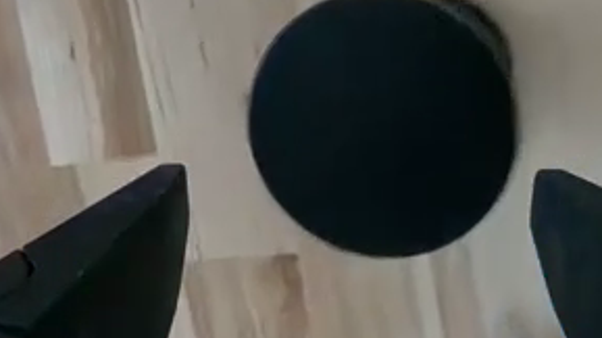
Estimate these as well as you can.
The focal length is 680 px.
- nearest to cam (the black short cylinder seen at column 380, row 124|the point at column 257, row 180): black short cylinder seen at column 380, row 124
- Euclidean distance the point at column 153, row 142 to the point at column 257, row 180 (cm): 4.0
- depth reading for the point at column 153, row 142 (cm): 23.6
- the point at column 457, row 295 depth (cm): 22.1
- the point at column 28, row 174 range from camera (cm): 25.2
